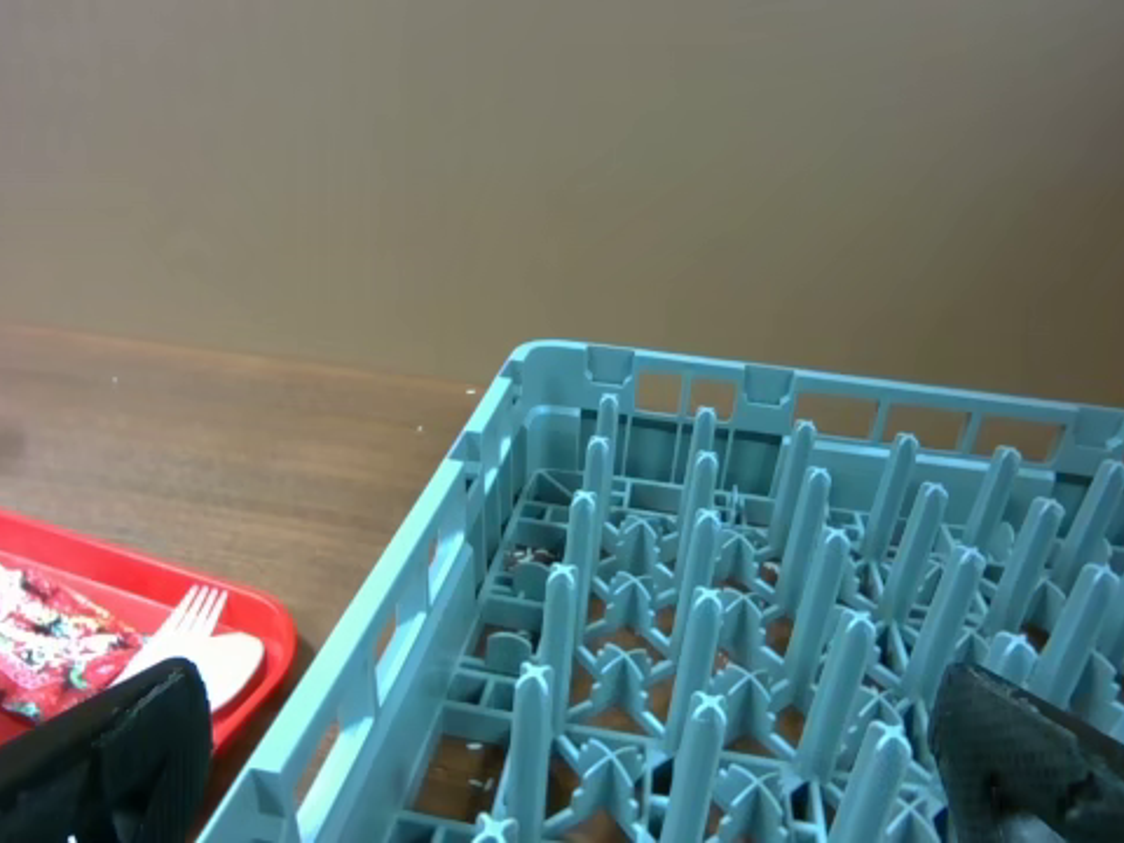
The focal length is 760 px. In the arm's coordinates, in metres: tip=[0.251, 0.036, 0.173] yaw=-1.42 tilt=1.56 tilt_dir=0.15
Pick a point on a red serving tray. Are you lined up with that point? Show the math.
Red serving tray: at (134, 584)
Going straight down, the gripper lands: below the picture
Error right in the picture: about -0.206 m
Error up in the picture: about 0.233 m
Picture right, in the arm's axes = (cos(yaw), sin(yaw)) = (cos(-1.42), sin(-1.42)) = (0.150, -0.989)
Picture up, in the arm's axes = (-sin(yaw), cos(yaw)) = (0.989, 0.150)
Move = error right * picture right + error up * picture up = -0.206 * (0.150, -0.989) + 0.233 * (0.989, 0.150) = (0.200, 0.239) m
Target = tip + move = (0.251, 0.036) + (0.200, 0.239) = (0.451, 0.275) m
Distance to move = sqrt(0.200^2 + 0.239^2) = 0.312 m
Lined up (within 0.02 m)? 0.312 >= 0.02, so no
